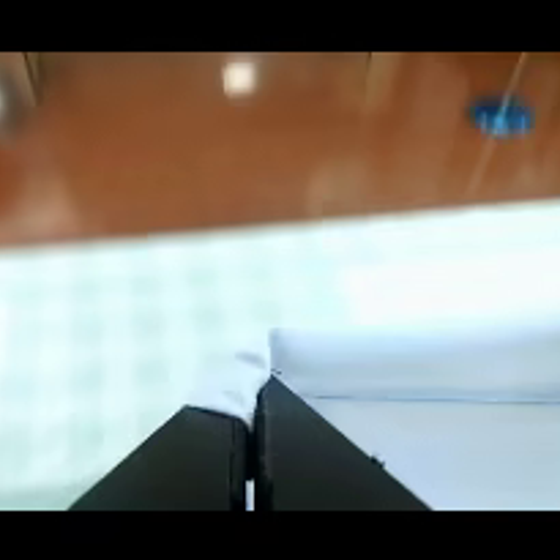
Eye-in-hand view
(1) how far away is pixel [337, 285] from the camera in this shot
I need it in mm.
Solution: ~860 mm
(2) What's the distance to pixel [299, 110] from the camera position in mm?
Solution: ~1109 mm
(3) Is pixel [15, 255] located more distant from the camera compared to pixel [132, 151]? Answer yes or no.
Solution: no
